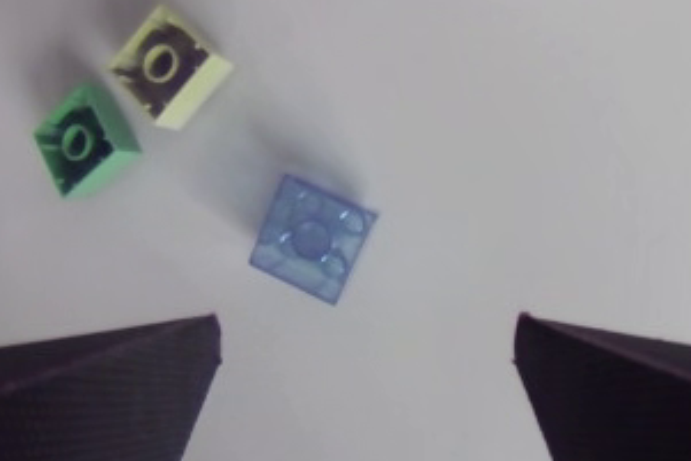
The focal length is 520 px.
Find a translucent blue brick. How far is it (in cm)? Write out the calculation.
Location: (311, 239)
Opposite edges: (264, 218), (356, 260)
Span in the image = sqrt((356 - 264)^2 + (260 - 218)^2) = 101 px
Real span ≈ 3.1 cm
Depth = focal length * real span / span in the image = 520 * 3.1 / 101 = 16.0 cm
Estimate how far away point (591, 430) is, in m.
0.081
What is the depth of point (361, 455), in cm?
18.1
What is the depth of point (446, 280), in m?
0.177
